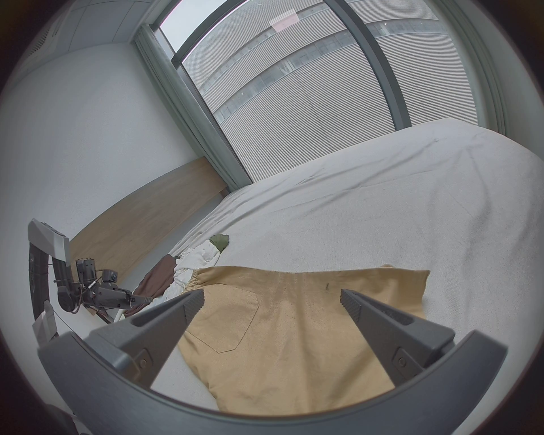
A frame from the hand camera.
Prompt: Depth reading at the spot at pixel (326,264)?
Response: ~0.251 metres

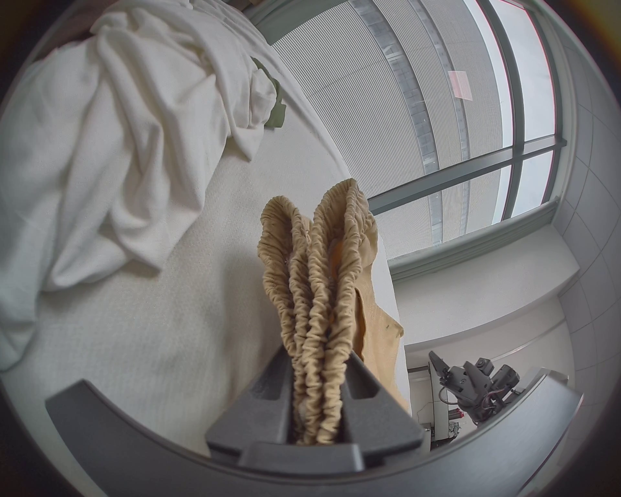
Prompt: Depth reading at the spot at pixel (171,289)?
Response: ~0.063 metres

